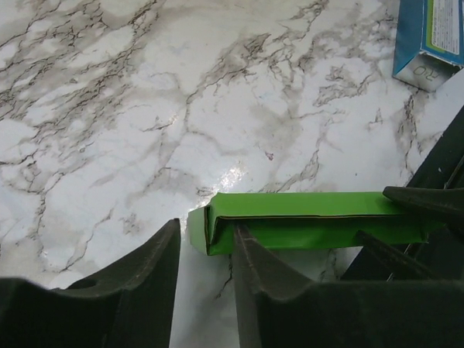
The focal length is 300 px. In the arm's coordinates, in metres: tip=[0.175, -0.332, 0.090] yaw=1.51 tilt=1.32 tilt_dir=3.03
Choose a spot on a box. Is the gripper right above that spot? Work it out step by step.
Box: pixel (428, 43)
Going straight down, the gripper lands at: (201, 236)
Offset right in the image ≈ 0.231 m
Offset up in the image ≈ 0.218 m
Image right, in the arm's axes = (cos(yaw), sin(yaw)) = (cos(1.51), sin(1.51)) = (0.061, 0.998)
Image up, in the arm's axes = (-sin(yaw), cos(yaw)) = (-0.998, 0.061)
Move = offset right · image right + offset up · image up = 0.231 · (0.061, 0.998) + 0.218 · (-0.998, 0.061) = (-0.203, 0.244) m
New position = tip + move = (0.175, -0.332) + (-0.203, 0.244) = (-0.028, -0.088) m
Length of the move = √((-0.203)² + 0.244²) = 0.317 m
Lined up (within 0.02 m)? 0.317 ≥ 0.02, so no
